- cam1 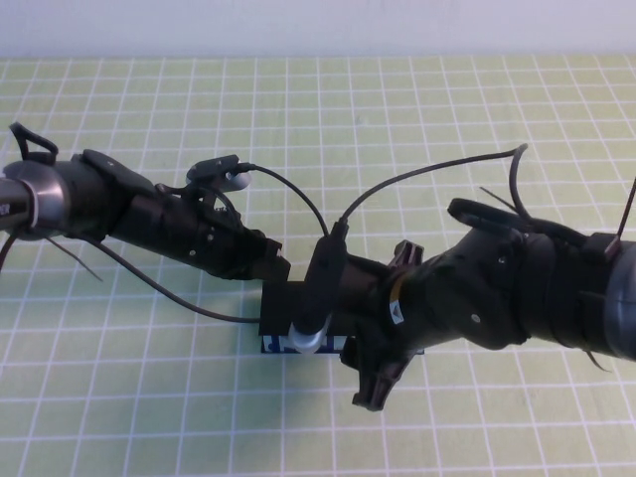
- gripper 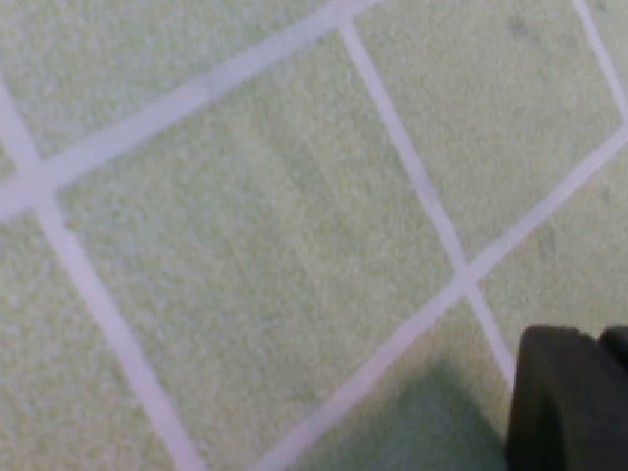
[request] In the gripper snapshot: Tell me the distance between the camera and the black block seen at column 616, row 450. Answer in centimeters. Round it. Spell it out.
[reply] nine centimetres
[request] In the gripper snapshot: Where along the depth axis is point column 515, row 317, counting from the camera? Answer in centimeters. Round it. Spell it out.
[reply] thirteen centimetres
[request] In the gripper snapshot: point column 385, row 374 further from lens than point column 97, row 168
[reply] yes
